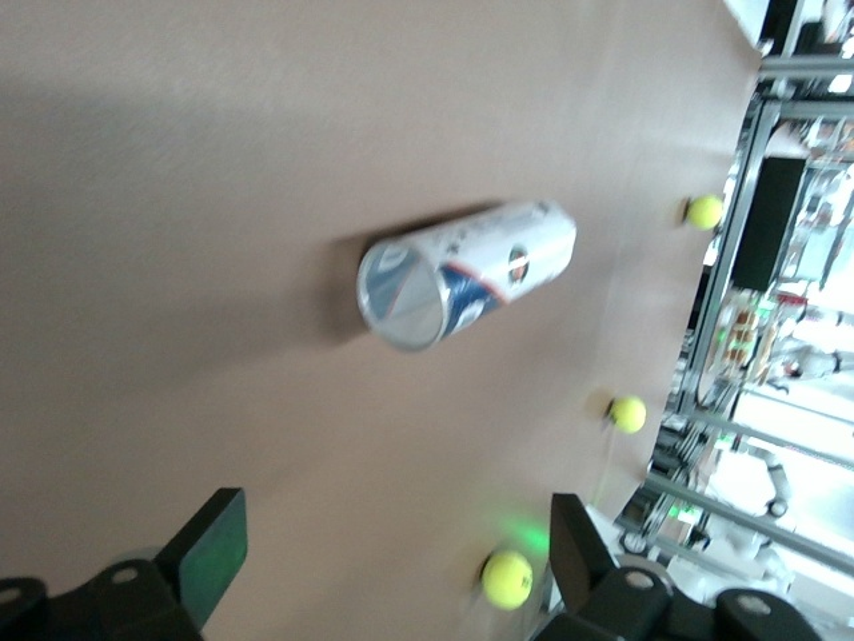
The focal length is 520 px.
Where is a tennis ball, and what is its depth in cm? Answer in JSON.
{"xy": [703, 214], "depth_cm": 108.4}
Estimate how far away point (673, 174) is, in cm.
94.8
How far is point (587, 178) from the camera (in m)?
0.635
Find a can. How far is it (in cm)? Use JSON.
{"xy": [429, 281], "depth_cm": 33.2}
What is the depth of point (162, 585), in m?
0.106
